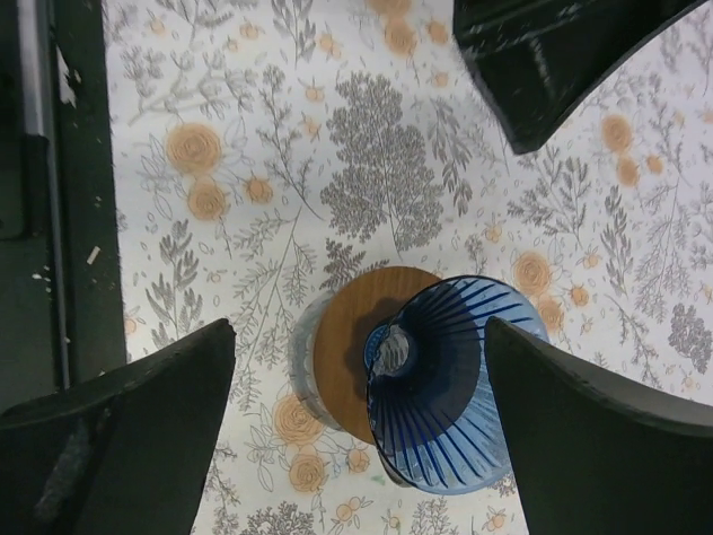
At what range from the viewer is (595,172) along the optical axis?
0.431 m

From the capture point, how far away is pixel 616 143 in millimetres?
443

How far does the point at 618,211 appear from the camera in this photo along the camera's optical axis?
1.424ft

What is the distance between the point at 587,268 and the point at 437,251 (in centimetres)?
15.8

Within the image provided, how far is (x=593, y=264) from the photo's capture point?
1.373 ft

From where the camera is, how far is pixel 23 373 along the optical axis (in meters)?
0.285

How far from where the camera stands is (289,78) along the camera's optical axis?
0.356m

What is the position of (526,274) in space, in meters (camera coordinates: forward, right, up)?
(0.397, 0.153, -0.007)

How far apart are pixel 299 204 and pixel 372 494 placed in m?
0.232

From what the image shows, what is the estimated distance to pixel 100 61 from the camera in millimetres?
323

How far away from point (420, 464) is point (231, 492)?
0.581ft

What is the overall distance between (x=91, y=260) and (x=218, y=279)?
3.38 inches

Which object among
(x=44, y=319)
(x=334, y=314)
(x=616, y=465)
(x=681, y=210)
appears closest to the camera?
(x=616, y=465)

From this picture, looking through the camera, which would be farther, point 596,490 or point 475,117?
point 475,117

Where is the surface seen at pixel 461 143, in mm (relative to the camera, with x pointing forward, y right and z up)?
(393, 94, 110)

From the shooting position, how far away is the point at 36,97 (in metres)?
0.306

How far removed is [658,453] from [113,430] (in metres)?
0.087

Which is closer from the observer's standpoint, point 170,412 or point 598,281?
point 170,412

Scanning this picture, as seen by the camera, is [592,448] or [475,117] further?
[475,117]

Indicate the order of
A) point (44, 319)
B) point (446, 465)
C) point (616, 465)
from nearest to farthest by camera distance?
point (616, 465) → point (446, 465) → point (44, 319)

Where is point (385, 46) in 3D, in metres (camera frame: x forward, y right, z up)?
(0.383, 0.025, 0.191)

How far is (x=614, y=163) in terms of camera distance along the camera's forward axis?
0.439 metres

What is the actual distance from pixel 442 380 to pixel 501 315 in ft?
0.180
